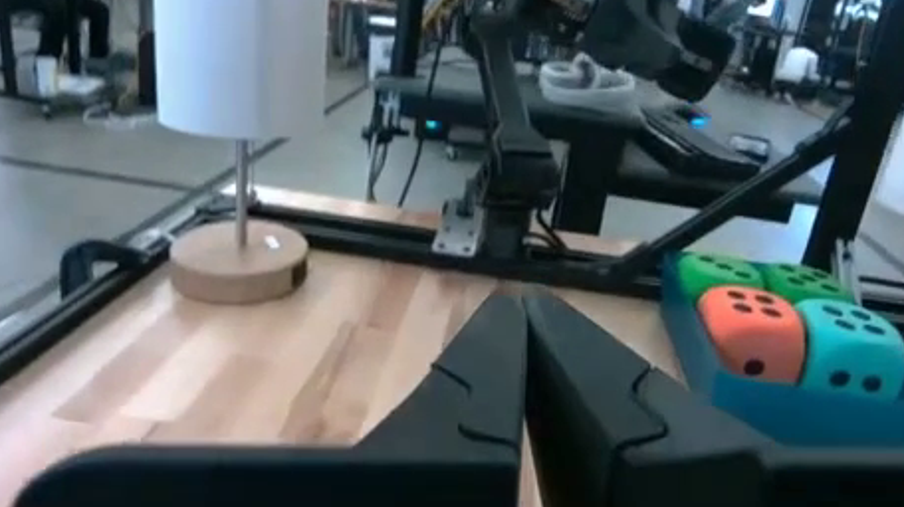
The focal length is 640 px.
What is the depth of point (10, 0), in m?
3.890
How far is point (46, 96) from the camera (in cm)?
405.5
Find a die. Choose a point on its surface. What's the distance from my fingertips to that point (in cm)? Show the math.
Where the fingertips would meet: at (523, 310), depth ≈ 11.0 cm
Die: at (756, 329), depth ≈ 54.9 cm
Forward = object depth - fingertip depth = 54.9 - 11.0 = 43.9 cm
Right of the fingertips ≈ 24.1 cm
Down from the fingertips ≈ 9.4 cm
Total distance = sqrt(forward^2 + right^2 + down^2) = sqrt(43.9^2 + 24.1^2 + 9.4^2) = 51.0 cm
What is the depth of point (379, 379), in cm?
54.8
